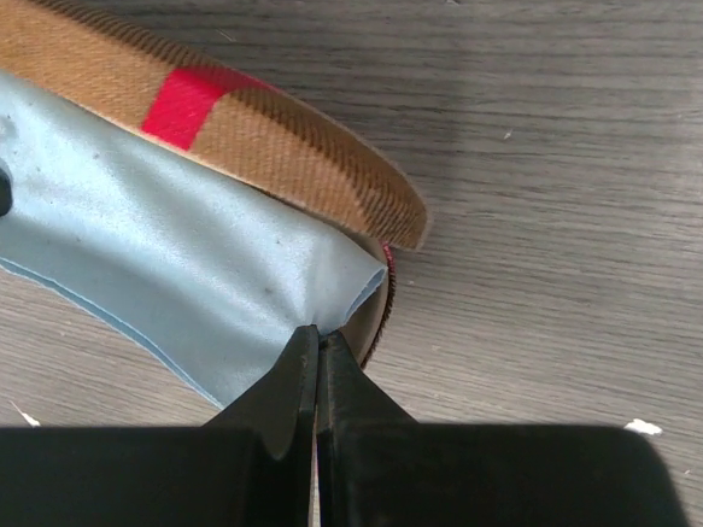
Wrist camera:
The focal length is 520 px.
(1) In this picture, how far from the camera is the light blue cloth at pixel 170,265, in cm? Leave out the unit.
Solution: 15.6
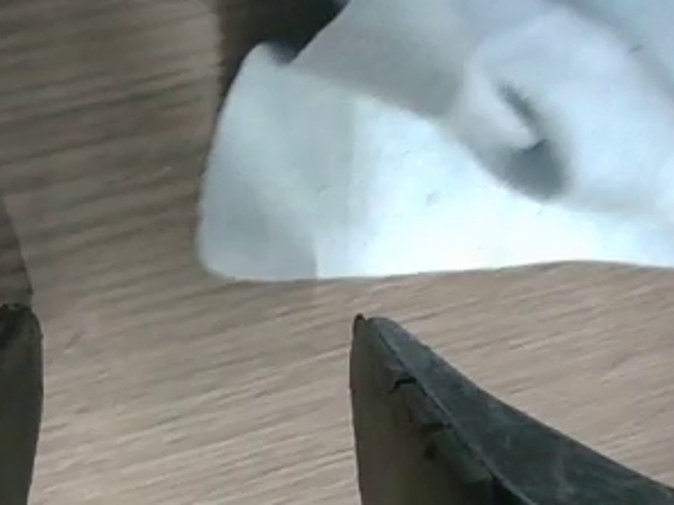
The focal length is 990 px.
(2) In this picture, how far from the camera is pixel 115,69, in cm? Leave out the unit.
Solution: 12.8
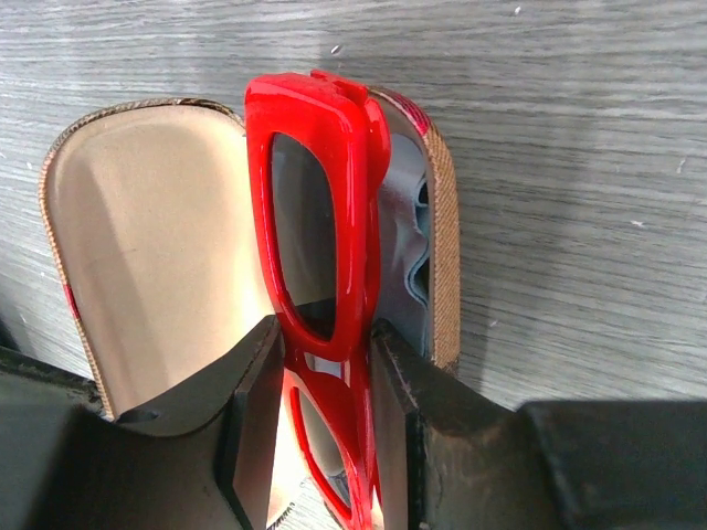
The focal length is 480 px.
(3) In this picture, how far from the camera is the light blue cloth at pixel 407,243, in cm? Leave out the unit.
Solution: 11.1
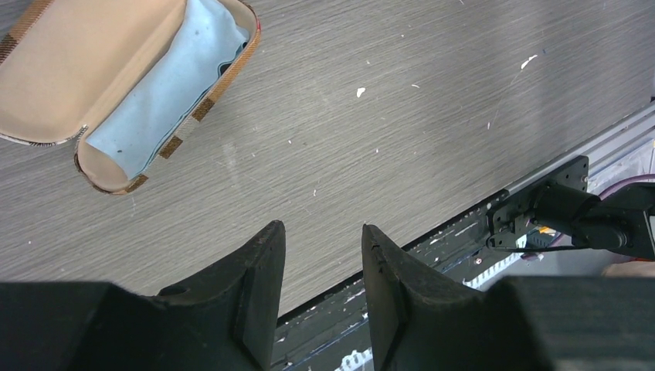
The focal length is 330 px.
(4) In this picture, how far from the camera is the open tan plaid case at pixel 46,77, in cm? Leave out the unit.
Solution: 19.8
